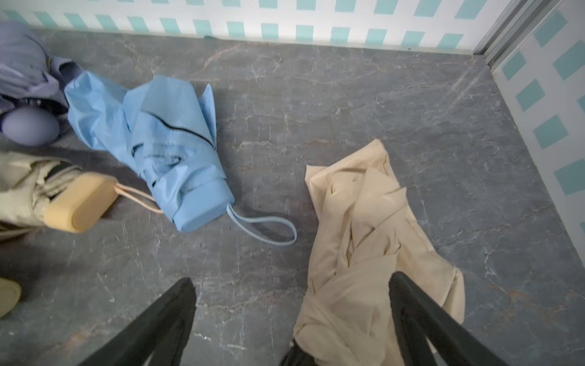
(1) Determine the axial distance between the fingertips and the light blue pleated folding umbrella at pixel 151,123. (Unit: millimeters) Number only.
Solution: 121
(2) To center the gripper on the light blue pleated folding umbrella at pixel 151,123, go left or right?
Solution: left
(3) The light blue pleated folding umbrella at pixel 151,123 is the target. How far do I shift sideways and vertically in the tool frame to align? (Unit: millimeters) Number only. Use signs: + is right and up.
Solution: [-124, 46]
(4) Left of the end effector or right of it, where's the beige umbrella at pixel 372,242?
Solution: right
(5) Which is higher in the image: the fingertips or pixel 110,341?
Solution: the fingertips
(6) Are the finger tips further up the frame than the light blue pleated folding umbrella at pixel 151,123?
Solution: no
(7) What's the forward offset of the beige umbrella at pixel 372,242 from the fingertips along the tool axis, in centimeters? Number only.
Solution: 4.6
